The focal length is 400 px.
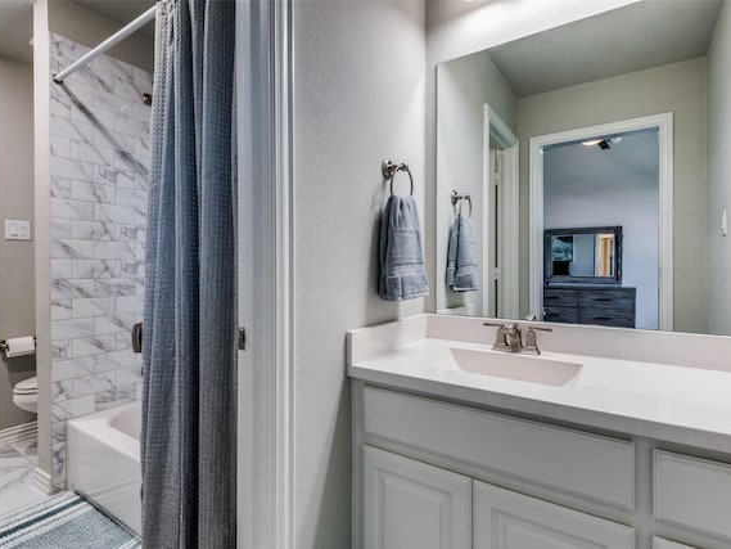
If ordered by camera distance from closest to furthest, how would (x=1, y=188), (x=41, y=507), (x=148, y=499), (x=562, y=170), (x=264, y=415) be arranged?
(x=264, y=415), (x=148, y=499), (x=562, y=170), (x=41, y=507), (x=1, y=188)

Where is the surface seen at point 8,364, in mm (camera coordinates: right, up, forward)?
(-2213, -558, 2524)

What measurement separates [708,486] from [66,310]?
2.45m

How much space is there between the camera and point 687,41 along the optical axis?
118 centimetres

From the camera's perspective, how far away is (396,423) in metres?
1.12

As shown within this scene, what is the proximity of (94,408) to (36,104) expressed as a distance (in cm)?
151

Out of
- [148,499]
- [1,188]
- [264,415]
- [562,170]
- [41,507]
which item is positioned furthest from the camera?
[1,188]

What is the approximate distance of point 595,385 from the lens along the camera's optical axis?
1.01 meters

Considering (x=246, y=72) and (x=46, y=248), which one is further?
(x=46, y=248)

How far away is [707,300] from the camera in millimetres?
1156

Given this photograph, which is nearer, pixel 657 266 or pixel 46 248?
pixel 657 266

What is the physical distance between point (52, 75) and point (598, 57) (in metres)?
2.34

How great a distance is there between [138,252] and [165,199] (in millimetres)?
1331

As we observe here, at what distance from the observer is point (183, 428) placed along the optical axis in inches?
44.1

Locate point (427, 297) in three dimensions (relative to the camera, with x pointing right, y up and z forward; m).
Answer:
(0.26, -0.10, 1.68)

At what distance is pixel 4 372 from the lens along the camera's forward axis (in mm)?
2509

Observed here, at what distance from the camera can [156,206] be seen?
47.8 inches

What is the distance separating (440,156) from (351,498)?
1.32 meters

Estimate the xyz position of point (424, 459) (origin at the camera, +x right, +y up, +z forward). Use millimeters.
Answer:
(162, -505, 1074)

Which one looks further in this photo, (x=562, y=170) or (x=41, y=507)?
(x=41, y=507)

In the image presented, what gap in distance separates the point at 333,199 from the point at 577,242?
2.90 feet

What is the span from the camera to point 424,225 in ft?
5.47

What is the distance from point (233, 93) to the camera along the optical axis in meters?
1.13
